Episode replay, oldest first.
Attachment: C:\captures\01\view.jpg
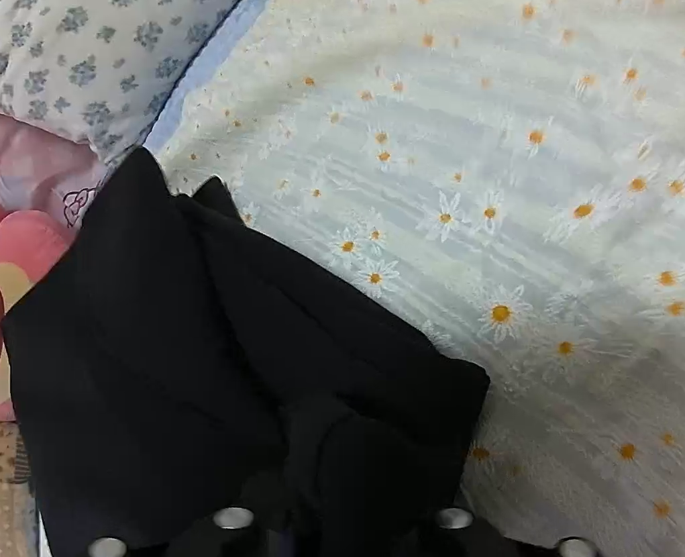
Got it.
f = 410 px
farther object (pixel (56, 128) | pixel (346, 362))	pixel (56, 128)
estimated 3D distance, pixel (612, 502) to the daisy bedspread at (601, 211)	3.2 inches
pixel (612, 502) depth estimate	3.0 inches
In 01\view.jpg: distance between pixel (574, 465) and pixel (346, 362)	2.9 inches
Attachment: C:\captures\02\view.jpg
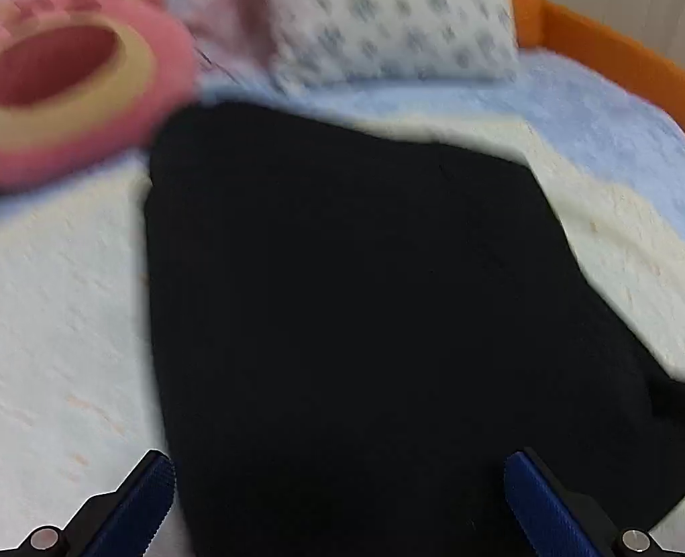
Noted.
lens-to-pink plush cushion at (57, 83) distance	12.3 inches
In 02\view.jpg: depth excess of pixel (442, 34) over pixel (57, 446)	13.1 inches
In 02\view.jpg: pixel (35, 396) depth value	7.5 inches
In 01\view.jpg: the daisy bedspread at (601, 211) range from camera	4.0 inches
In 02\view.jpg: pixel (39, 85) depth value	11.9 inches
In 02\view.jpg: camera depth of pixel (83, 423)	7.1 inches
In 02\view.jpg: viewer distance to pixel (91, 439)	6.9 inches
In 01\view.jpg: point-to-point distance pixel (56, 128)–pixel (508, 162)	21.8 inches
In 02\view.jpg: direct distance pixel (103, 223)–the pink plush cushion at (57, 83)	7.0 inches
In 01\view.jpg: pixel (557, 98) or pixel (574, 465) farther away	pixel (557, 98)
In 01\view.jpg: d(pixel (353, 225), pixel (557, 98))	3.6 inches
